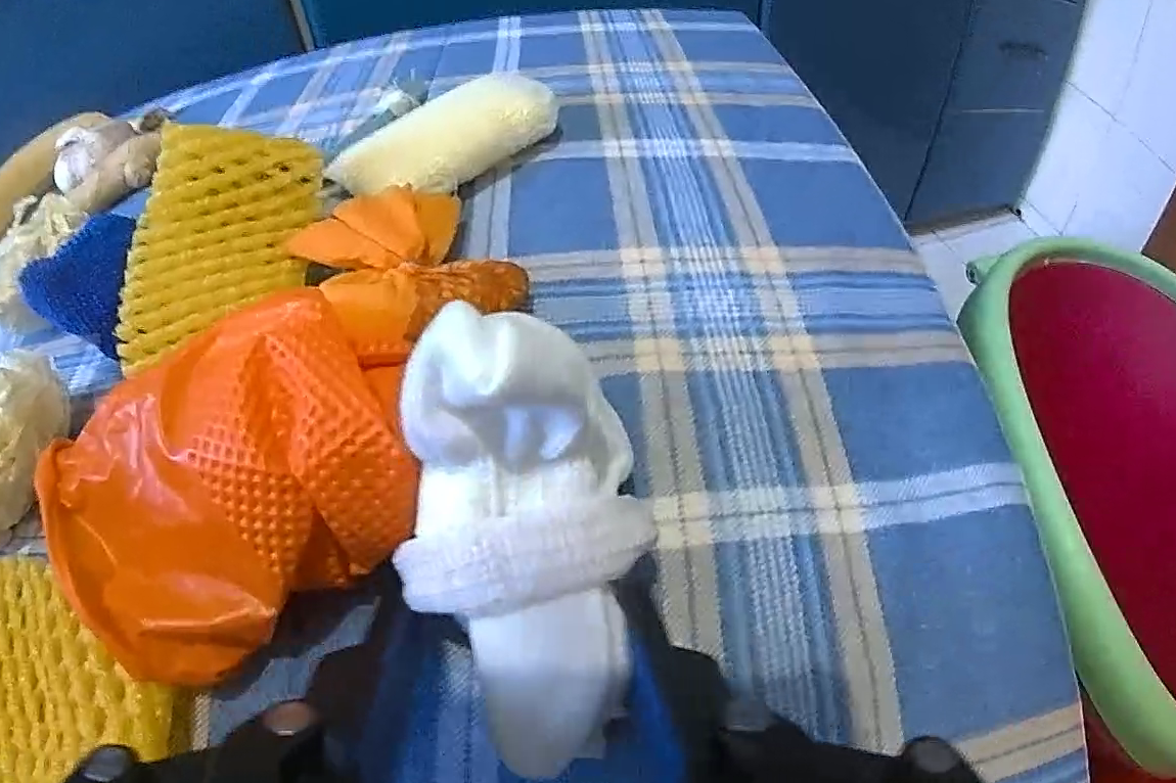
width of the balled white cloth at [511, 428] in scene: 3.9 cm
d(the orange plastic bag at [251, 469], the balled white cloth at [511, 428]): 4.7 cm
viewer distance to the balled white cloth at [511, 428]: 9.6 cm
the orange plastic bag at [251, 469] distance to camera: 10.4 cm
